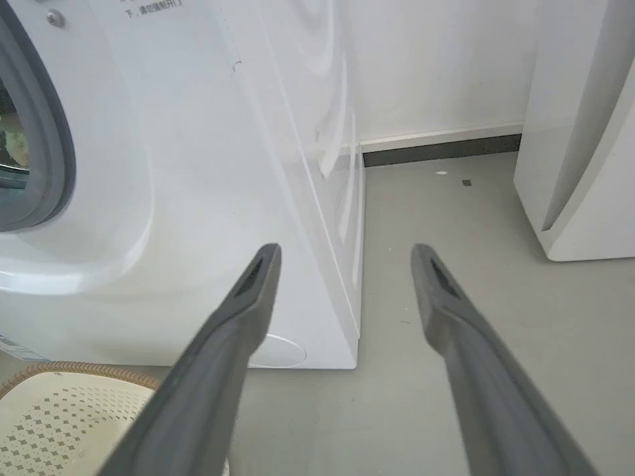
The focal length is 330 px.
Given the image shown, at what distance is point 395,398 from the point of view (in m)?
0.431

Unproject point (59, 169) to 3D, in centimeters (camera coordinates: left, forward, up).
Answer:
(20.2, 26.3, 5.4)

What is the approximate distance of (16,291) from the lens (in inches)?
15.24

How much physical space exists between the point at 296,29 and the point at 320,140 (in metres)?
0.098

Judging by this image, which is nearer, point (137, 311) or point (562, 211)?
point (137, 311)

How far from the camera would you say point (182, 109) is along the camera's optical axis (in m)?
0.190

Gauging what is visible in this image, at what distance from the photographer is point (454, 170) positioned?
73.3cm

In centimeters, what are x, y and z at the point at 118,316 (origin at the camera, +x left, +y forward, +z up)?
(23.7, 39.9, -9.3)

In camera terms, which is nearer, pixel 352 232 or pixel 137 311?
pixel 137 311

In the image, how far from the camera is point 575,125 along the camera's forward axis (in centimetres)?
36.5

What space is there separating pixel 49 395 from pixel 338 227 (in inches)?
17.22

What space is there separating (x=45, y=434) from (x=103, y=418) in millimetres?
67

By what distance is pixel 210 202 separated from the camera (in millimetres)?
241

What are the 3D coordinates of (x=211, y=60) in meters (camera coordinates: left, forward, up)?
(0.054, 0.167, 0.091)

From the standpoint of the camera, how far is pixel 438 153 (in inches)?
29.87

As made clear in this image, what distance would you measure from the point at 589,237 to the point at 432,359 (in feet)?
0.954

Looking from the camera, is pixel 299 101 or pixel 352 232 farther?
pixel 352 232

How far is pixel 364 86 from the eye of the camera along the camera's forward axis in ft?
2.192

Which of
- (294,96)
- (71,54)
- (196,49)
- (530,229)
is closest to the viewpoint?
(196,49)

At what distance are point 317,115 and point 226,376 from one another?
294mm

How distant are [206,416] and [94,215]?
0.998 ft

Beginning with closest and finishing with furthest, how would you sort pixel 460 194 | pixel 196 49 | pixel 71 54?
1. pixel 196 49
2. pixel 71 54
3. pixel 460 194

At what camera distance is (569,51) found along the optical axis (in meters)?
0.354
